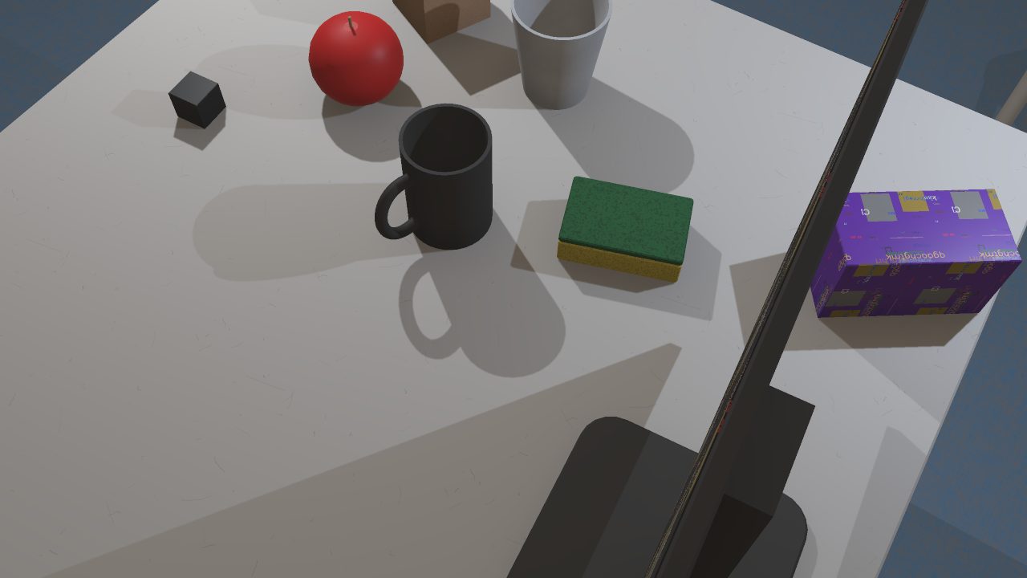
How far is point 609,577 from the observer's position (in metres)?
0.64

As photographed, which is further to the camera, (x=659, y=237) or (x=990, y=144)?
(x=990, y=144)

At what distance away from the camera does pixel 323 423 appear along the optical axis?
0.71 meters

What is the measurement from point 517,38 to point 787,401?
19.54 inches

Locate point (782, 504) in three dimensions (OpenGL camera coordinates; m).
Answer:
(0.187, -0.150, -0.671)

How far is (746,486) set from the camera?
0.40 meters

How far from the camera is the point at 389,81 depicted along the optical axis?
32.90 inches

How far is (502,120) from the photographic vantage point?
86.5 centimetres

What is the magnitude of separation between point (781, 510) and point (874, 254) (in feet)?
0.65

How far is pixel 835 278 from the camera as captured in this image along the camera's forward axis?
721mm

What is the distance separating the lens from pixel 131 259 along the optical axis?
0.78 meters

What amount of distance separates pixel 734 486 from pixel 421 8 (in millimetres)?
616

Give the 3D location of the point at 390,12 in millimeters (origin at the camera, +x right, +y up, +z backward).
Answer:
(-119, 267, -935)

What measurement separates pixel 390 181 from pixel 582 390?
0.825 feet

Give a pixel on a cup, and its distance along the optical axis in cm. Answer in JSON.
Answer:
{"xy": [556, 59], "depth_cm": 80.6}

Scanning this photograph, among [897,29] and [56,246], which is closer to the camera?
[897,29]

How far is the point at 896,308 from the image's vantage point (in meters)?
0.75

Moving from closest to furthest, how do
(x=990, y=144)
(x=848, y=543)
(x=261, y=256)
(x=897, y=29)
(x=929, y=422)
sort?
(x=897, y=29), (x=848, y=543), (x=929, y=422), (x=261, y=256), (x=990, y=144)

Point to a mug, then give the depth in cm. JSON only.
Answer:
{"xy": [442, 196], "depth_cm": 72.9}
